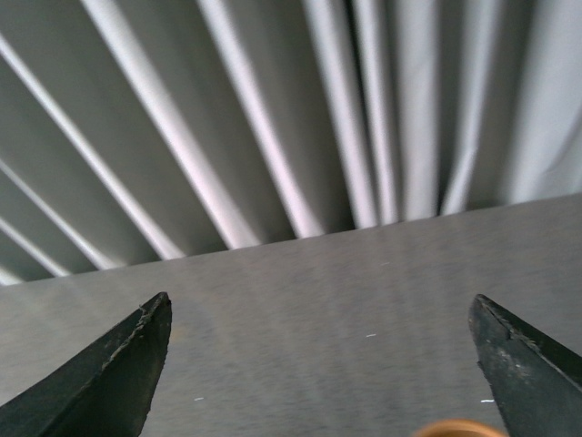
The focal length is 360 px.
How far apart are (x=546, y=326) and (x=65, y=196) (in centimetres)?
70.3

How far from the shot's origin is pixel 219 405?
1.399 feet

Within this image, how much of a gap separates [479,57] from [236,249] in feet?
1.481

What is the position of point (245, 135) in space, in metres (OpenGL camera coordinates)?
(-0.068, 0.129, -0.535)

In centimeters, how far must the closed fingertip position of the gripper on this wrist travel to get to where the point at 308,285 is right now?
43.4

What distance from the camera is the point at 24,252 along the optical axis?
72.8 cm

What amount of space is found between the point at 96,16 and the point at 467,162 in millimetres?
485

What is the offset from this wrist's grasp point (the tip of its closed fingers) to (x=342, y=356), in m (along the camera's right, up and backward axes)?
(0.053, -0.136, -0.327)

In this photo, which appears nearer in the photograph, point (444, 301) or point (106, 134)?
point (444, 301)

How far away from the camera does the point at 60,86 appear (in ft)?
1.537

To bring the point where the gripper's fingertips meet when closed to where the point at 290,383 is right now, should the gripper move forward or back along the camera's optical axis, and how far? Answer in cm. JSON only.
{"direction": "forward", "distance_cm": 32.0}

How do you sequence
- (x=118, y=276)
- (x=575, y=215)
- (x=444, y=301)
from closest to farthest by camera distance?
(x=444, y=301) → (x=575, y=215) → (x=118, y=276)

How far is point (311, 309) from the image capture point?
1.616ft

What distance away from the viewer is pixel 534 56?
408 millimetres

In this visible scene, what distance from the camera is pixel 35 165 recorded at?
1.839 feet

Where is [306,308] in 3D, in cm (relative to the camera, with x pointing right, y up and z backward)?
(2.1, -11.8, -49.8)

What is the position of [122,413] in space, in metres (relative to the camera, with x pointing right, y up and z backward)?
(-0.035, -0.040, -0.075)

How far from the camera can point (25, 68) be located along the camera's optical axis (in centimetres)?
43.9

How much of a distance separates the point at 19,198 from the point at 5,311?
25.5cm

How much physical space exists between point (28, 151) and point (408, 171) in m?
0.569

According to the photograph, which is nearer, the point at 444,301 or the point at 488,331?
the point at 488,331

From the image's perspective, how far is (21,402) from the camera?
0.199ft

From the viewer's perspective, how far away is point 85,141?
506mm

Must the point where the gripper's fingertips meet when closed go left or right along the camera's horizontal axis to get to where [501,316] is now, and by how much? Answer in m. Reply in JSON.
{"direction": "right", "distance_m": 0.043}

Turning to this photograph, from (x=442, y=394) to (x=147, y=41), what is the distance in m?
0.502

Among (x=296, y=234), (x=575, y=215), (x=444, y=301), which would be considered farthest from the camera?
(x=296, y=234)

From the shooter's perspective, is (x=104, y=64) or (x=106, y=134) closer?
(x=104, y=64)
